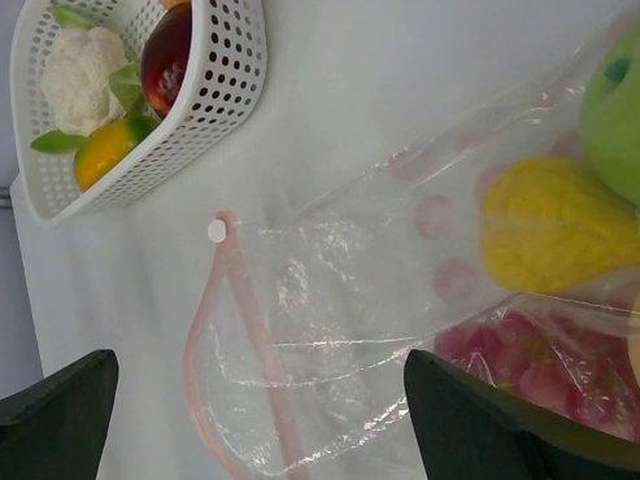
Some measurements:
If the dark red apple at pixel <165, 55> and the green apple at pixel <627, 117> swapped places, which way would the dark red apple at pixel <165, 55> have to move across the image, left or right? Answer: right
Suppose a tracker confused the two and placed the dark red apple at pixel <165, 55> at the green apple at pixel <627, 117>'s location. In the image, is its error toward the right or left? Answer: right
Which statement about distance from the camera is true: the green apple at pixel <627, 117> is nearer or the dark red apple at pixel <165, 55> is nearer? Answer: the green apple is nearer
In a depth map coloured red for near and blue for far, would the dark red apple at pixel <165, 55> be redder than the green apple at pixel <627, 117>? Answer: no
